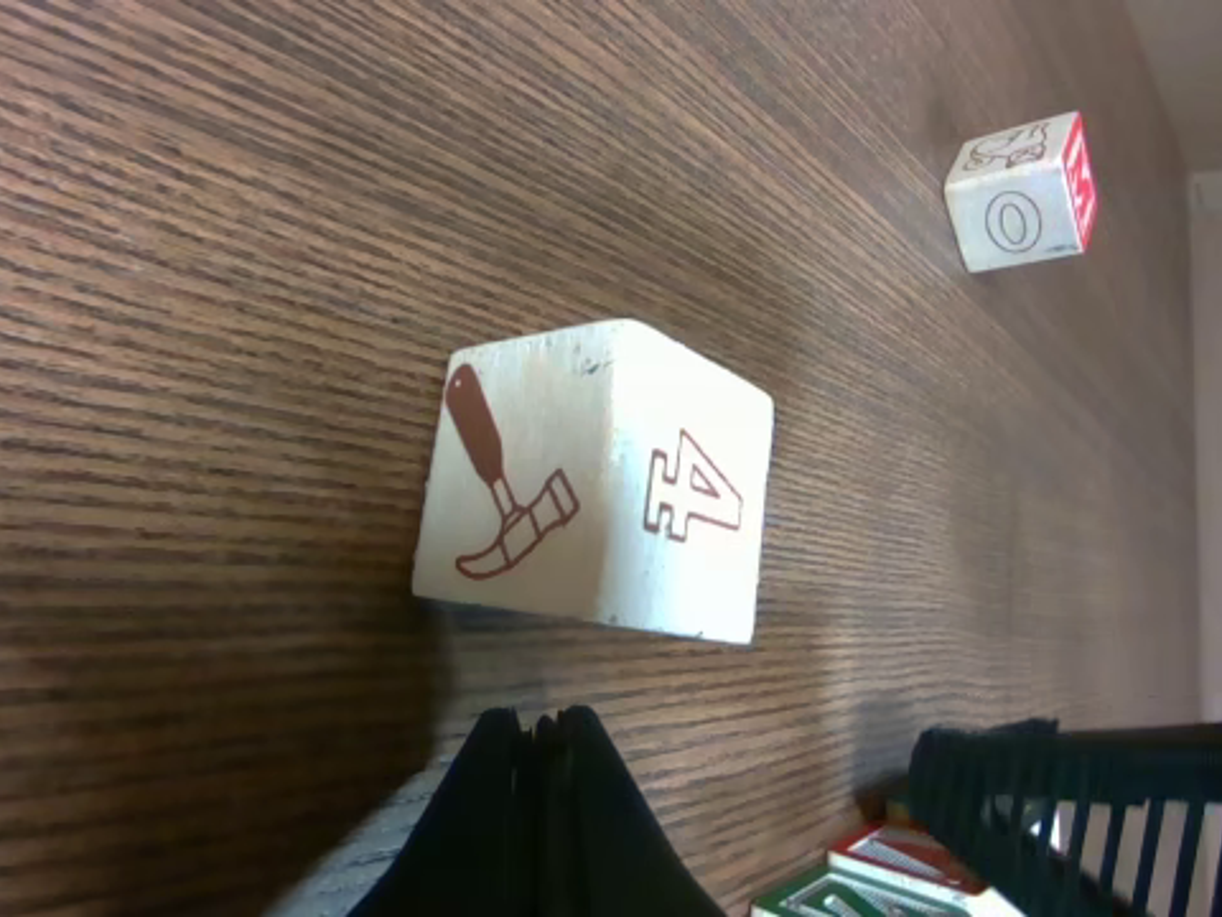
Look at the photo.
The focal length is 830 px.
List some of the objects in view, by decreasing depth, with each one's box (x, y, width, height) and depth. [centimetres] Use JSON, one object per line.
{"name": "white wooden block", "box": [945, 112, 152, 161], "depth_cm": 22.5}
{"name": "white wooden block", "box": [412, 321, 362, 323], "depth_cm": 8.1}

